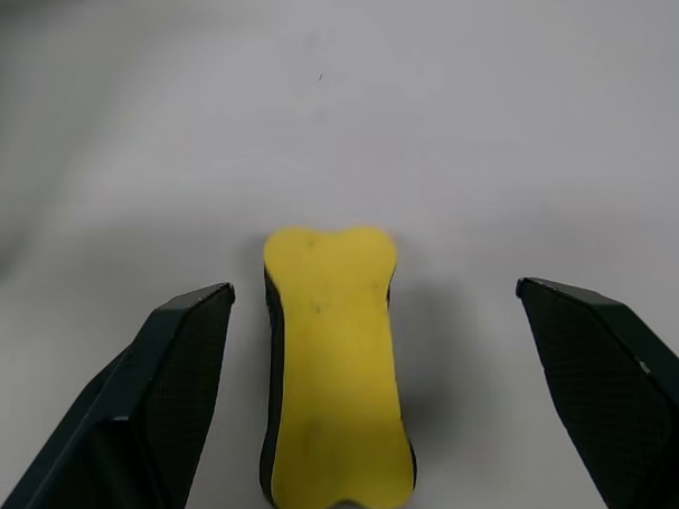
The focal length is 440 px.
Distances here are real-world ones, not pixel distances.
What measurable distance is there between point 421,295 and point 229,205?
2.66 inches

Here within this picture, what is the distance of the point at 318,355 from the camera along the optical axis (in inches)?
4.19

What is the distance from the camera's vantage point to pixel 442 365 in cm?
12.0

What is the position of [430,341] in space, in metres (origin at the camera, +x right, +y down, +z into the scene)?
(0.025, 0.024, 0.124)

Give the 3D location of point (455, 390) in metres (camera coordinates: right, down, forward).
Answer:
(0.030, 0.036, 0.116)

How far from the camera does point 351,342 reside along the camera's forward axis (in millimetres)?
109

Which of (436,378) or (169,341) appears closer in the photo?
(169,341)

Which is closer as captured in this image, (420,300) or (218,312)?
(218,312)

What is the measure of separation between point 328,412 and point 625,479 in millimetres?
57

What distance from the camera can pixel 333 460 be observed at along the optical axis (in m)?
0.096

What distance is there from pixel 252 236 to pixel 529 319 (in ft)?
0.272

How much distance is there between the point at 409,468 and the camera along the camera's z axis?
9.7 centimetres

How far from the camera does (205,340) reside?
0.271 ft

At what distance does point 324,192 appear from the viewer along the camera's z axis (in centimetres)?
15.0

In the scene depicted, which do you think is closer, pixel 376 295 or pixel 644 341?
pixel 644 341

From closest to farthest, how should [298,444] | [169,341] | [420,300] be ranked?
[169,341], [298,444], [420,300]

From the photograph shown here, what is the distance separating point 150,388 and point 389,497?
0.196ft

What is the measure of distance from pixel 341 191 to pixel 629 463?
0.108 metres

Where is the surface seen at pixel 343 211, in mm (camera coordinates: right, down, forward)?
(1, -14, 147)

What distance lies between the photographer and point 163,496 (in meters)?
0.065

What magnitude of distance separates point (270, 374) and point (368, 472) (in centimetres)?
3.6

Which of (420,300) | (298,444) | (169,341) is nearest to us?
(169,341)

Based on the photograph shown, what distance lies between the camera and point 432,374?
0.119 metres
